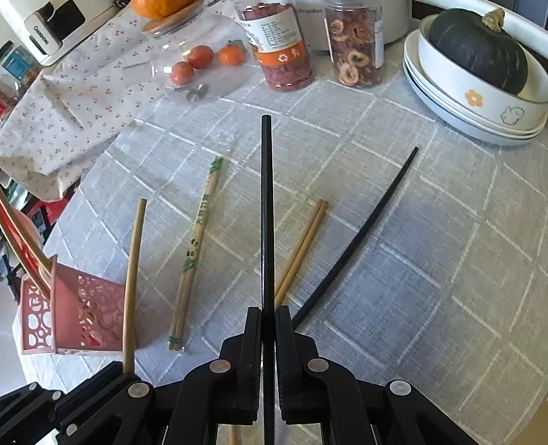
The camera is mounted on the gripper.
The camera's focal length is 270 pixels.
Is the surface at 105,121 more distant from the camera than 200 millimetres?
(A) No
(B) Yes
(B)
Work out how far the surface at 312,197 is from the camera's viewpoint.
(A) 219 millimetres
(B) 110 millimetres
(A)
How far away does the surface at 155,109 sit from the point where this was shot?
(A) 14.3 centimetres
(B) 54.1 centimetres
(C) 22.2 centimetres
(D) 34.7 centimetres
(D)
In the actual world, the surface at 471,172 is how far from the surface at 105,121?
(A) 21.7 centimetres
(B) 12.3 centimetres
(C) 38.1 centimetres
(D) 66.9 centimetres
(D)
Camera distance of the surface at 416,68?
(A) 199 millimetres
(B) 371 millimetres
(A)
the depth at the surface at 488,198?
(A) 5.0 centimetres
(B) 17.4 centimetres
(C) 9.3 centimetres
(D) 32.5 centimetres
(B)
